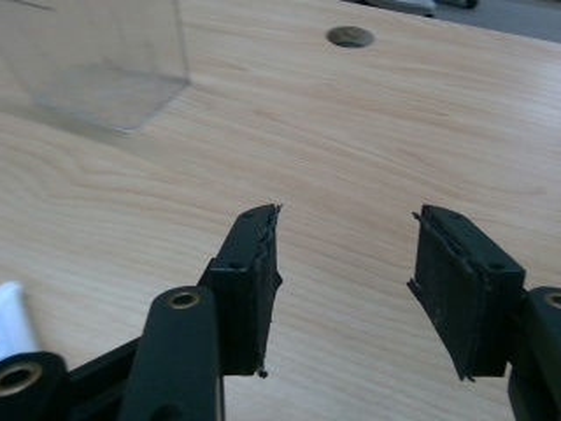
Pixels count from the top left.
What's the depth of the surface at [14, 349] in this frame? A rough figure will do. Reply in plain English. Answer: Around 18 cm.
Tell me how far into the scene the surface at [95, 58] sits, measured from the camera. A rough figure will do. Reply in plain English. Answer: Looks like 26 cm.
What is the distance between the surface at [141, 227] and the surface at [509, 344], measured point to point? A rough figure will do. Reply in plain English. Answer: Approximately 20 cm.
i need the depth for the surface at [195, 83]
A rough figure will do. Reply in plain English. Answer: The depth is 33 cm.
What's the length of the vector from the surface at [95, 58] to the surface at [309, 225]? A rough figure will do. Reply in plain English. Answer: The distance is about 17 cm.
How far back from the lens is the surface at [309, 225]? A rough figure will do. Reply in plain English. Answer: Approximately 23 cm.
Estimate the depth separation of the surface at [321, 132] relative to the surface at [509, 344]. A rough figure will do. Reply in plain English. Answer: The surface at [321, 132] is 21 cm farther back.
